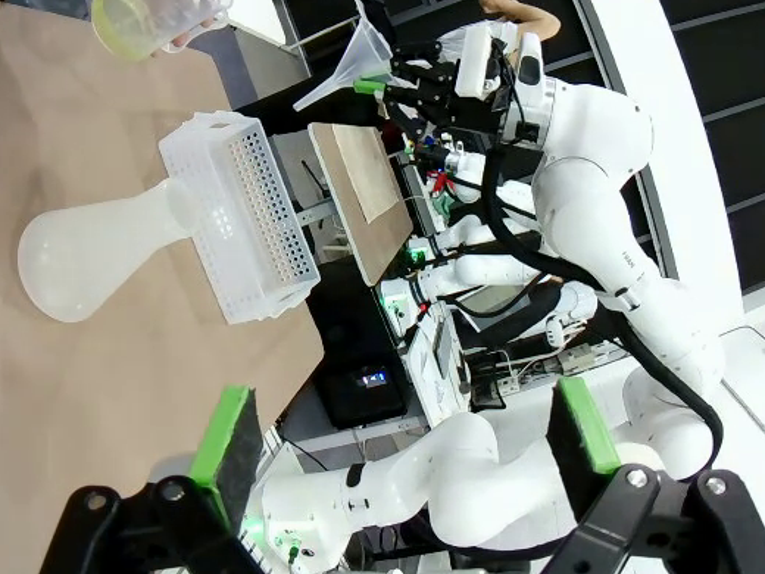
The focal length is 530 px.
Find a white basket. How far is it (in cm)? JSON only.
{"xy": [250, 242], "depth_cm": 83.0}
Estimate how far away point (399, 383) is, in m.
2.774
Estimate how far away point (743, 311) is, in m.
4.086
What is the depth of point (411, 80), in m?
0.610
